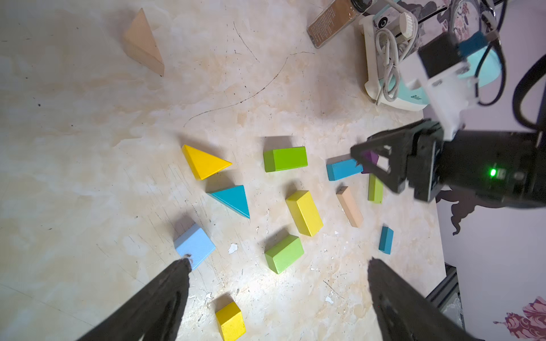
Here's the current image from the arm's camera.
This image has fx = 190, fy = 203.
If the robot picked up the light blue cube located at x=385, y=242 and set it down at the small yellow cube located at x=228, y=315, would the object move farther from the camera or closer to the camera?
Answer: closer
Toward which side of the image, left or right, must the light blue cube located at x=385, y=242 move to be horizontally centred?
Answer: left
If the light-blue block located at x=232, y=197 stays put, does the light blue cube located at x=385, y=242 need a nudge closer to the camera or farther from the camera to meet it?
Answer: closer
Would moving right or moving left take the gripper toward the light-blue block located at x=232, y=197?
Answer: left
Answer down or up: on screen, which way is the small yellow cube located at x=228, y=315 from the light-blue block located at x=232, y=197?
Answer: down
